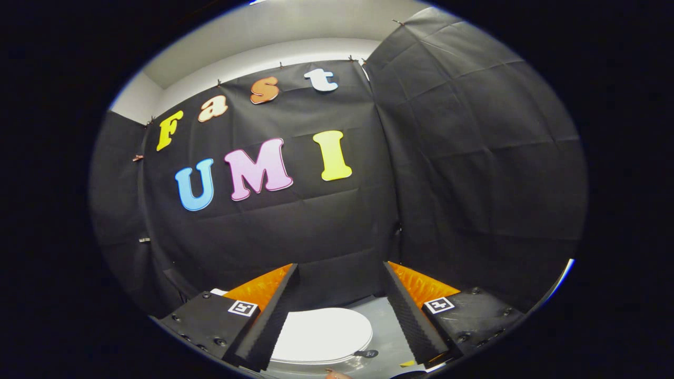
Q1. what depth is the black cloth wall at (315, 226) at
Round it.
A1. 81 cm

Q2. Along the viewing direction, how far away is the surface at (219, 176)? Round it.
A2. 75 cm

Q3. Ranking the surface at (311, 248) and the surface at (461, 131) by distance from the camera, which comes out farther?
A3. the surface at (311, 248)

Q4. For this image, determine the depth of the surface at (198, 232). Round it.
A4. 71 cm

